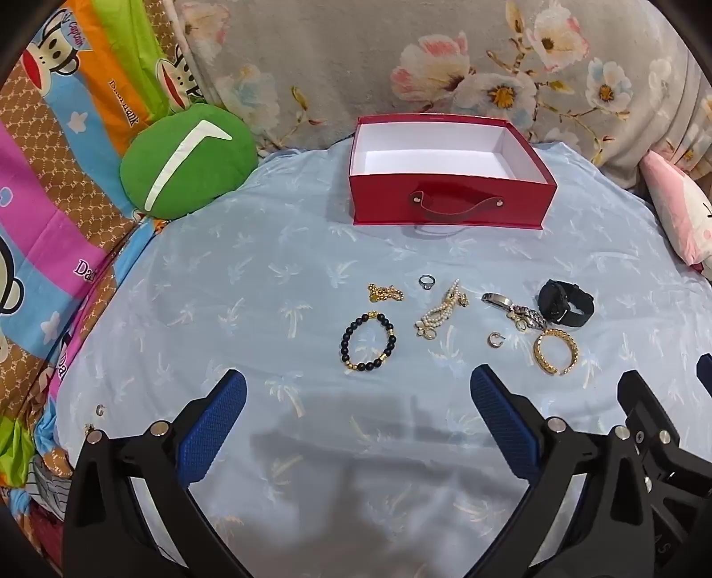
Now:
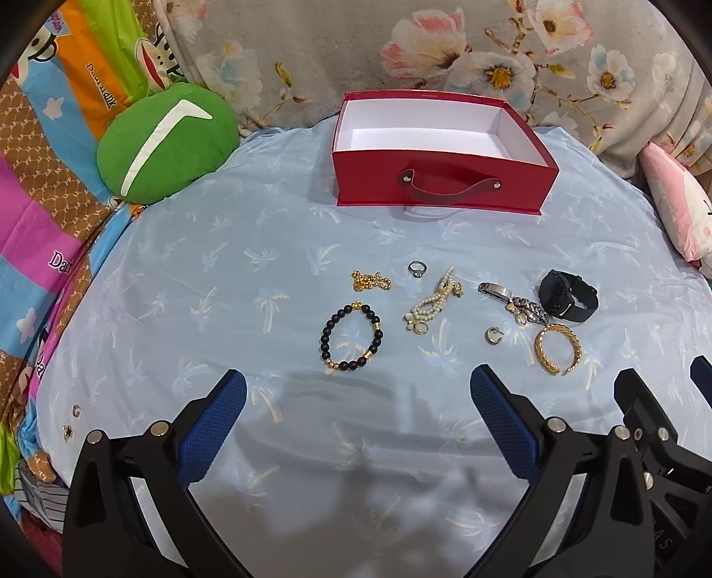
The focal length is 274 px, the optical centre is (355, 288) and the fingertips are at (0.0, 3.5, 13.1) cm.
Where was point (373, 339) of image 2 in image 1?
[387, 343]
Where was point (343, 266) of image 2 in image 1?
[360, 279]
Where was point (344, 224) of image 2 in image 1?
[360, 242]
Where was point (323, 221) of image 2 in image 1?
[341, 239]
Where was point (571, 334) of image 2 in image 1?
[568, 338]
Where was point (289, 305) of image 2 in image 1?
[311, 314]
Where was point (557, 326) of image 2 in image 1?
[555, 330]
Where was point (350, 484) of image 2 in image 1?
[367, 472]
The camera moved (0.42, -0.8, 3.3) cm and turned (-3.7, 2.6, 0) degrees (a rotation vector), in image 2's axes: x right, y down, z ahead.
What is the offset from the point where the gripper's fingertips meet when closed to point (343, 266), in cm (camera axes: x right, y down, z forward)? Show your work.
Match in image 1: (360, 279)
Lens distortion: small
Corrected for the turn = (360, 279) rotated by (3.7, -2.6, 0) degrees = (348, 261)
Disparity in x = 348 − 343 = 5 px, too small to triangulate
Depth ≈ 31.4 cm
Right of the camera = (x − centre x) × depth ÷ focal length = (343 − 355) × 31.4 ÷ 274 = -1.4 cm
Down from the camera = (y − centre y) × depth ÷ focal length = (266 − 288) × 31.4 ÷ 274 = -2.5 cm
From the fingertips = (right, down, depth) − fingertips = (-1.4, -2.5, 31.4) − (0.0, 3.5, 13.1) = (-1.4, -6.0, 18.3) cm
Between the fingers? no
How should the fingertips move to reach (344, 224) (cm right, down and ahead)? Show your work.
Match in image 1: (360, 242)
Lens distortion: small
Corrected for the turn = (360, 242) rotated by (3.7, -2.6, 0) degrees = (348, 224)
Disparity in x = 348 − 344 = 4 px, too small to triangulate
Depth ≈ 35.8 cm
Right of the camera ≈ -1.6 cm
Down from the camera ≈ -8.5 cm
From the fingertips = (right, down, depth) − fingertips = (-1.6, -8.5, 35.8) − (0.0, 3.5, 13.1) = (-1.6, -12.0, 22.7) cm
Between the fingers? no
